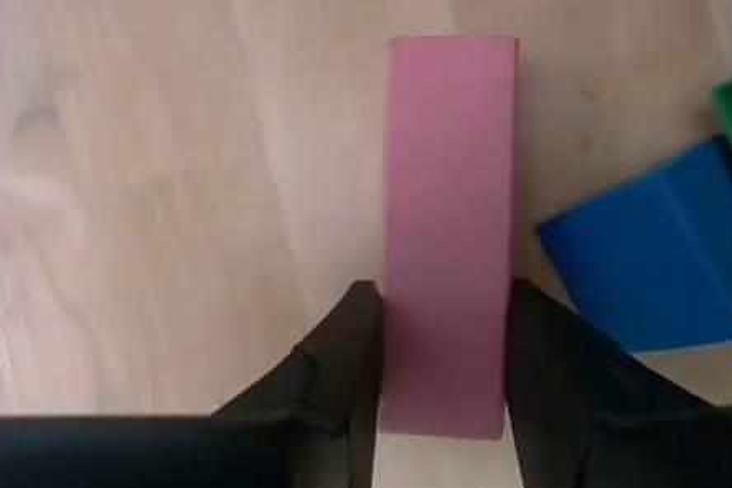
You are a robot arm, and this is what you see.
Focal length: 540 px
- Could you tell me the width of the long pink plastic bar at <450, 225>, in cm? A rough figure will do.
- 2 centimetres
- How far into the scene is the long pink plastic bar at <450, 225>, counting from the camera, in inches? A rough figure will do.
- 4 inches
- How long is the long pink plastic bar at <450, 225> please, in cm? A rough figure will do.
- 7 centimetres
